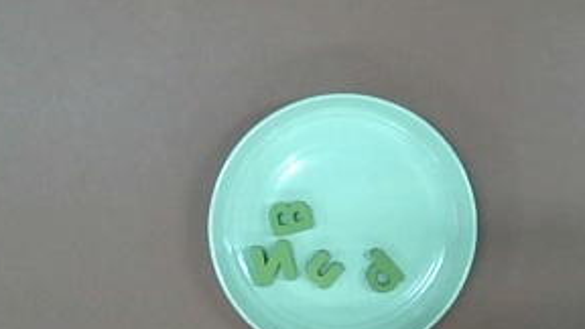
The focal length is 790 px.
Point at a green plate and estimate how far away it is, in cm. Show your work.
Pixel: (344, 214)
Opposite edges: (210, 227), (476, 227)
Size in pixels = 476 − 210 = 266 px
Physical size ≈ 19.9 cm
Distance = focal length × physical size ÷ size in pixels = 790 × 19.9 ÷ 266 = 59.1 cm
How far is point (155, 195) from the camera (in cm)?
60.5
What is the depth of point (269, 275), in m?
0.604
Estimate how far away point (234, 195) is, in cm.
59.5
